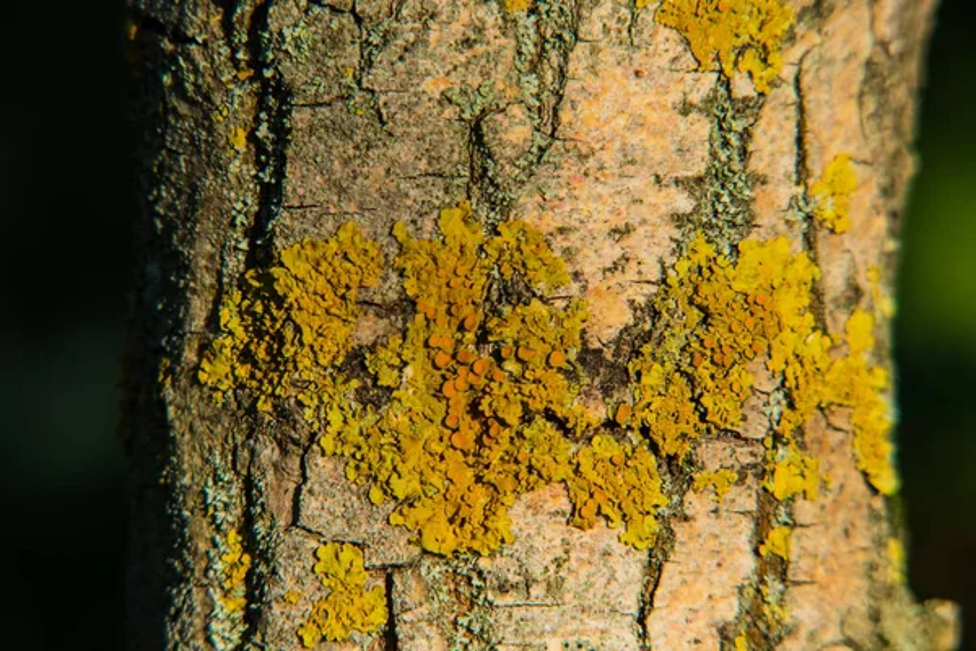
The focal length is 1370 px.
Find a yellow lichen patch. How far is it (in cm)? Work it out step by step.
Pixel: (477, 394)
Endpoints: (467, 205), (474, 550)
Span in pixels = √((474 − 467)² + (550 − 205)²) = 345 px
True span ≈ 5.2 cm
Depth = focal length × true span ÷ span in pixels = 1370 × 5.2 ÷ 345 = 20.6 cm
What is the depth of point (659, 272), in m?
0.209
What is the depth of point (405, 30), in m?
0.204
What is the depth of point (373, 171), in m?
0.206
